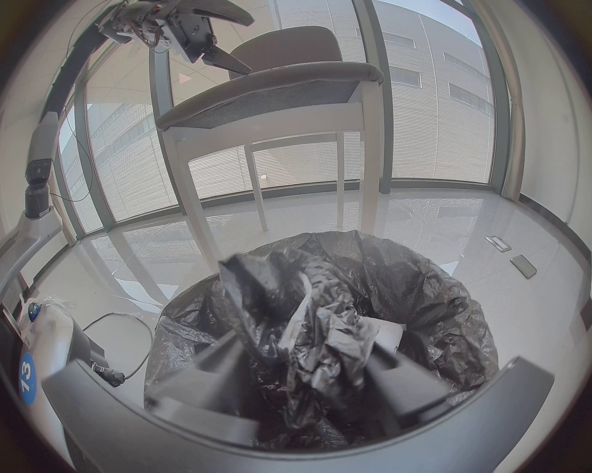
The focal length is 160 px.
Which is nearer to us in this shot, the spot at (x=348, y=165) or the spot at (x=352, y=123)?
The spot at (x=352, y=123) is nearer.

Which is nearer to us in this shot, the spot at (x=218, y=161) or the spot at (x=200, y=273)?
The spot at (x=200, y=273) is nearer.

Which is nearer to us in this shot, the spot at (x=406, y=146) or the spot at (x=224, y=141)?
The spot at (x=224, y=141) is nearer.

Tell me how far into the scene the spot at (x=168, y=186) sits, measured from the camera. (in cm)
The spot at (x=168, y=186) sits about 104.6 cm away.

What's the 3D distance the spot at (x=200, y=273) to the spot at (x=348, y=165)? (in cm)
Close to 109.7 cm.

